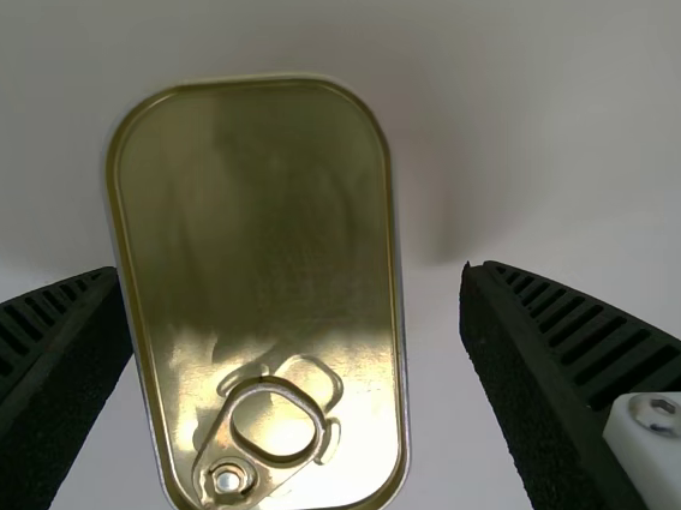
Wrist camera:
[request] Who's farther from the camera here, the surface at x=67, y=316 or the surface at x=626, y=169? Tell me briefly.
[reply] The surface at x=626, y=169 lies farther out.
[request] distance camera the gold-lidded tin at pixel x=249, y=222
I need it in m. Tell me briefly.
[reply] I'd estimate 0.093 metres.
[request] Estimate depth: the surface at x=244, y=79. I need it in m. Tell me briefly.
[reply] The depth is 0.087 metres.
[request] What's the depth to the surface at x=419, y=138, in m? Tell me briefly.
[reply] Estimated at 0.139 metres.
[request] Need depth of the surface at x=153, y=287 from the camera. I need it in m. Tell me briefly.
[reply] 0.095 metres.
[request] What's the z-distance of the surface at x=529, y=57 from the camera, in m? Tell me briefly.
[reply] Estimated at 0.136 metres.
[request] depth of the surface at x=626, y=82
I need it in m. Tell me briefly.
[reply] 0.140 metres, roughly.
